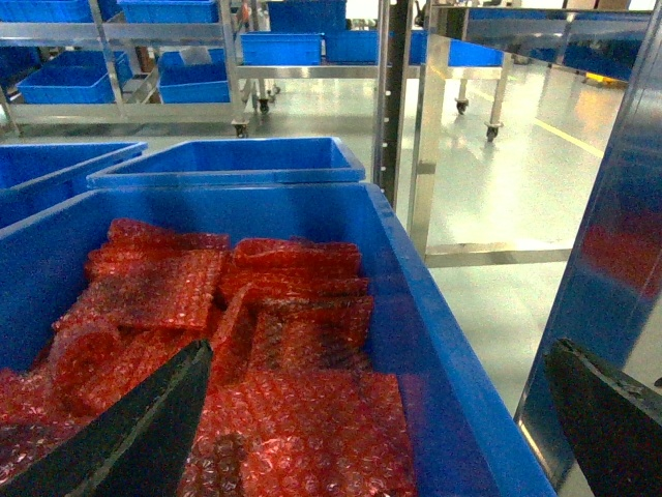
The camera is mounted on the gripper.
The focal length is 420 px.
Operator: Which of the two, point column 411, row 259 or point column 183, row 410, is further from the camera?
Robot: Farther: point column 411, row 259
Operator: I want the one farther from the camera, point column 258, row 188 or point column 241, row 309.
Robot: Point column 258, row 188 is further away.
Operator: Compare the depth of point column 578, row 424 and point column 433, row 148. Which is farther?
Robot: Looks like point column 433, row 148.
